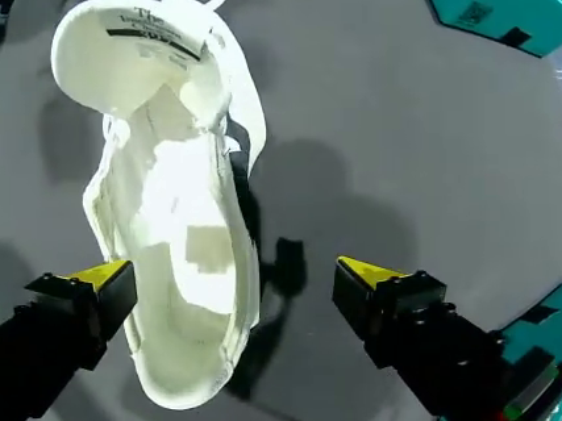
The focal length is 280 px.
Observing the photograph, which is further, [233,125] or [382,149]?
[382,149]

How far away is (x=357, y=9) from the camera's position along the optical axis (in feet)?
0.783

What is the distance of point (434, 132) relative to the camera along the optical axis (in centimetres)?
24.8

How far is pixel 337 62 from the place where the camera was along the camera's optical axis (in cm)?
23.6

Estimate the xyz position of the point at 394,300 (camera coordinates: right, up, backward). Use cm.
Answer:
(3.2, -2.5, -7.0)

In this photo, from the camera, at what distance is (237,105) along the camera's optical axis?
0.218 metres

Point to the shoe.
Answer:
(170,229)

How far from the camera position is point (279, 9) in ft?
0.751

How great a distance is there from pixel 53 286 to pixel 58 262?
0.208 metres

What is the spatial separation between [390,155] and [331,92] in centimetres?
7.9

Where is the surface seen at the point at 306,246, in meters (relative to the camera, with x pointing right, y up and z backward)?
(0.021, -0.030, -0.233)

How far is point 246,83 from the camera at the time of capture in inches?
8.60

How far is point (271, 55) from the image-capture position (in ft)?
0.749

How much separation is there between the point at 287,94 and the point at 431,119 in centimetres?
15.3

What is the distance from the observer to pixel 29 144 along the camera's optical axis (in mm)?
199

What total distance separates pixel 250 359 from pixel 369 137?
8.90 inches
